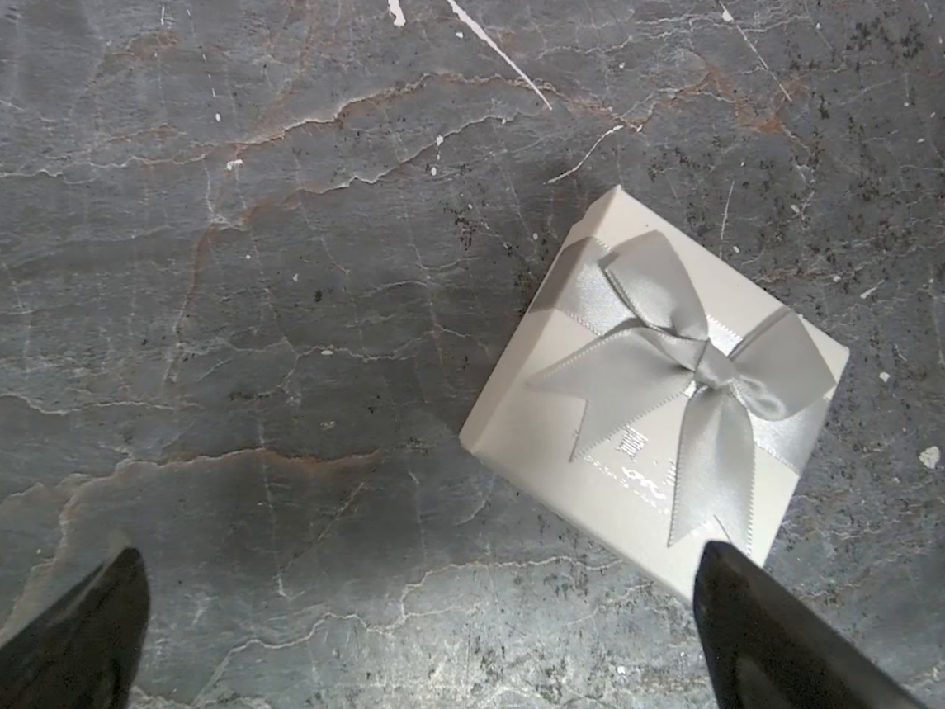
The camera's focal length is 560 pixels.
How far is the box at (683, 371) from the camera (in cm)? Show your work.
True span ≈ 7.3 cm
Endpoints: (579, 527), (746, 278)
Span in pixels = sqrt((746 - 579)^2 + (527 - 278)^2) = 300 px
Depth = focal length * true span / span in pixels = 560 * 7.3 / 300 = 13.6 cm
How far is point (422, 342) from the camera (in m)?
0.165
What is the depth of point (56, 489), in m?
0.145
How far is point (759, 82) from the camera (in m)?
0.196
